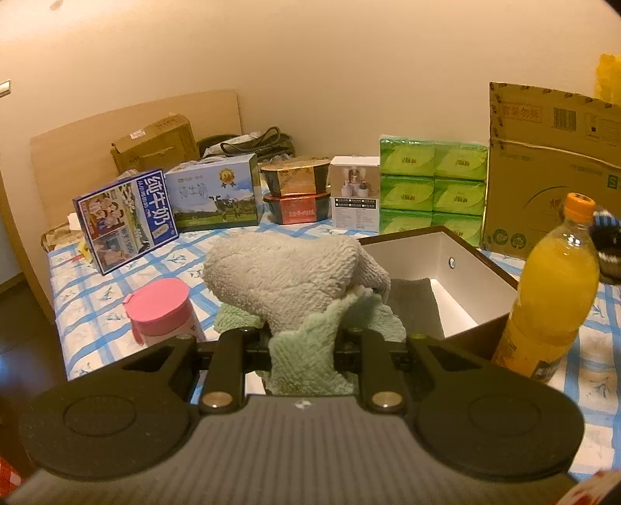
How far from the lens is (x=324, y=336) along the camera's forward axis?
0.324 feet

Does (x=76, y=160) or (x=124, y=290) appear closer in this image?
(x=124, y=290)

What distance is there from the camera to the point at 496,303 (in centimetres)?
35.6

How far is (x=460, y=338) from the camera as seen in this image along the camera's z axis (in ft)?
0.834

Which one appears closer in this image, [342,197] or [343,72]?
[342,197]

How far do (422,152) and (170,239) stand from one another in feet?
2.437

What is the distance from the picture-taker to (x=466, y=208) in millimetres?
609

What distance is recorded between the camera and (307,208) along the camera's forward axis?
835 mm

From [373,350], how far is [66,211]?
1569 millimetres

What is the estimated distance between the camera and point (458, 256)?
0.449m

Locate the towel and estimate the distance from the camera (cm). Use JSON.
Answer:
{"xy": [287, 272], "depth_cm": 11.5}

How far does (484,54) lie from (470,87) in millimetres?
160

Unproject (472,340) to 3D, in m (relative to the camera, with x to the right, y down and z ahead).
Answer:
(0.181, 0.101, 0.261)

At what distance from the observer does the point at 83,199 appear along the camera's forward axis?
58.5cm

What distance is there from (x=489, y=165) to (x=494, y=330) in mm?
438

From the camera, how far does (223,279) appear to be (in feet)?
0.402

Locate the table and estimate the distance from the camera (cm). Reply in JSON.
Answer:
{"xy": [96, 310], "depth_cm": 52.0}

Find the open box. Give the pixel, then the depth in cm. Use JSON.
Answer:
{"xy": [458, 263], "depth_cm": 45.0}

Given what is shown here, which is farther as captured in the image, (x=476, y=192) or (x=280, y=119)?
(x=280, y=119)

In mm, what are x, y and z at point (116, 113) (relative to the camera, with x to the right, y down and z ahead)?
(-980, -695, 1170)
